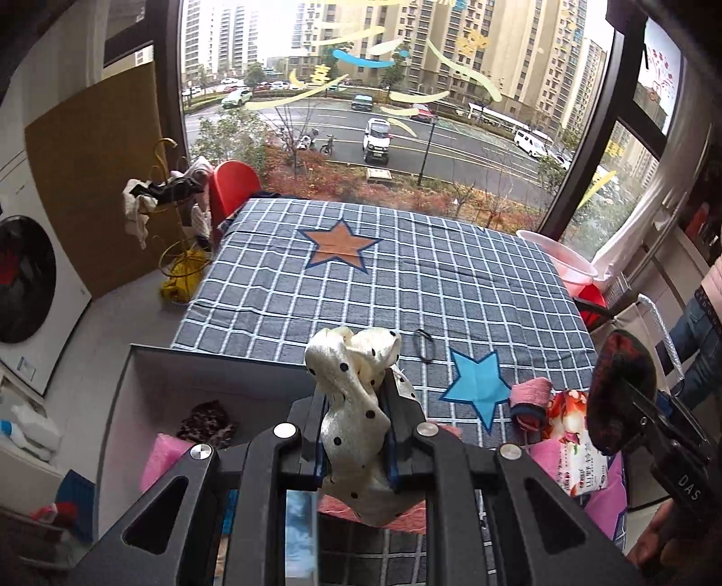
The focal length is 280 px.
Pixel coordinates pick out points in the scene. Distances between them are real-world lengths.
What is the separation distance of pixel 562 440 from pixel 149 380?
1.682 feet

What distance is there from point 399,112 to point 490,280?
71.8cm

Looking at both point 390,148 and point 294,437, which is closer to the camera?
point 294,437

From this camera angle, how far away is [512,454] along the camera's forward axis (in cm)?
6.3

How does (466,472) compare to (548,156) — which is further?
(548,156)

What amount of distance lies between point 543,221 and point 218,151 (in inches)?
59.22

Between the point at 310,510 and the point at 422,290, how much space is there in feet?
1.20

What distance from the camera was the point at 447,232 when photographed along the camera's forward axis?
0.58 metres

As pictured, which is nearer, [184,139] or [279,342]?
[279,342]

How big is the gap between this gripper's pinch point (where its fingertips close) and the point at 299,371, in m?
0.12

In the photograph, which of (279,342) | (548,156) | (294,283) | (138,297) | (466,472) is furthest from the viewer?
(138,297)

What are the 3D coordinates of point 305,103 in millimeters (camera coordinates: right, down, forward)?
(-173, -736, 787)

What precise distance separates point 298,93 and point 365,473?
1.08 meters

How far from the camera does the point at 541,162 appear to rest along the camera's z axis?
2.861ft

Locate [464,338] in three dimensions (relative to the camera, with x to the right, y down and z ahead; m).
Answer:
(0.169, 0.047, 0.402)

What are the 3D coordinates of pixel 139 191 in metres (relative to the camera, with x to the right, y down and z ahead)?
(-0.701, -0.382, 0.643)

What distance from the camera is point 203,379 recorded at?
0.875ft

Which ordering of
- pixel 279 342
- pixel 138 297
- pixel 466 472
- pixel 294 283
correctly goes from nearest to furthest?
pixel 466 472 → pixel 279 342 → pixel 294 283 → pixel 138 297

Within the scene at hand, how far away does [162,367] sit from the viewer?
245 millimetres

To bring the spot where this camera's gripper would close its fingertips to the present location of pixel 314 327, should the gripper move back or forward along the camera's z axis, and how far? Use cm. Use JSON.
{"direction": "forward", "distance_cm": 25.4}

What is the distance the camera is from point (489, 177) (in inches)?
38.29

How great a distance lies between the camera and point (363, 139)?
2.945 ft

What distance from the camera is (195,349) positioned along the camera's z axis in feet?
1.09

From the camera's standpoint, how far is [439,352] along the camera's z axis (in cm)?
38.2

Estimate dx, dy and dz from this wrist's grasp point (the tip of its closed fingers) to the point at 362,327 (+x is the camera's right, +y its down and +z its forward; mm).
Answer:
(12, -8, 262)

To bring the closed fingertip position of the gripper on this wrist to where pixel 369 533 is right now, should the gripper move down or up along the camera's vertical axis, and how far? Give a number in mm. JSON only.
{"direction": "down", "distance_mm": 203}

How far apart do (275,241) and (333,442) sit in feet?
1.51
